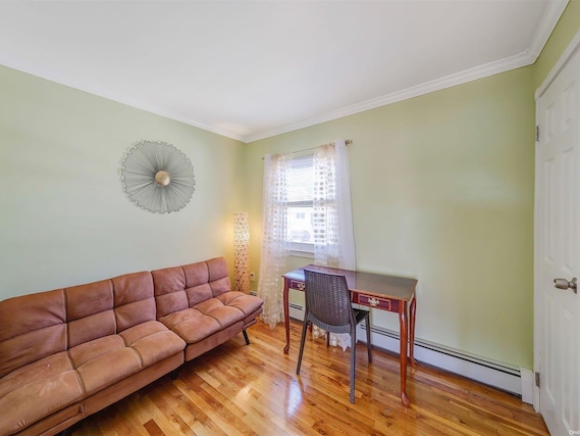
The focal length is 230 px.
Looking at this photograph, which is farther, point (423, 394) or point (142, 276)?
point (142, 276)

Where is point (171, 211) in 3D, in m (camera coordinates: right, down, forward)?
(-1.35, -0.07, 2.54)

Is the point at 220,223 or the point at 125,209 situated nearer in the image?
the point at 125,209

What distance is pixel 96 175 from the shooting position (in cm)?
199

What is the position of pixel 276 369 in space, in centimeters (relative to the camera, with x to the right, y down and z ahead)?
(-13, 134, 204)

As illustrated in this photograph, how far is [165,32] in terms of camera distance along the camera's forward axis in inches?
55.8

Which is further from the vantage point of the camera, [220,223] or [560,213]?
[220,223]

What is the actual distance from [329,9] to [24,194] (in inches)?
96.5

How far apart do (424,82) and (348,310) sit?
80.5 inches

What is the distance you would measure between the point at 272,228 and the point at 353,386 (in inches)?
73.0

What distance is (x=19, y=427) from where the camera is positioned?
104cm

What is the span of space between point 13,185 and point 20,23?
105 cm

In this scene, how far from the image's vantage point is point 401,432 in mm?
1469

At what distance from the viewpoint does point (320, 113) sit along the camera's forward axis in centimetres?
265

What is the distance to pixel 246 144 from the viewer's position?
11.3 ft

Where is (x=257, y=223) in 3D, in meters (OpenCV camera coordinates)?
(-0.49, 0.07, 3.32)

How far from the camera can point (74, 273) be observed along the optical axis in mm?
1863

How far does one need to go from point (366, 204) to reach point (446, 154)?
30.9 inches

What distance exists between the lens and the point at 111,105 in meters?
2.07

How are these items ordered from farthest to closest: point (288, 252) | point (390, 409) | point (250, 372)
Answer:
point (288, 252) > point (250, 372) > point (390, 409)

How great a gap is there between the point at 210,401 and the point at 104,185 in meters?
2.03

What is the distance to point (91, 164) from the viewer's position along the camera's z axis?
6.42 feet

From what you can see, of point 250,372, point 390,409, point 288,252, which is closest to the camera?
point 390,409
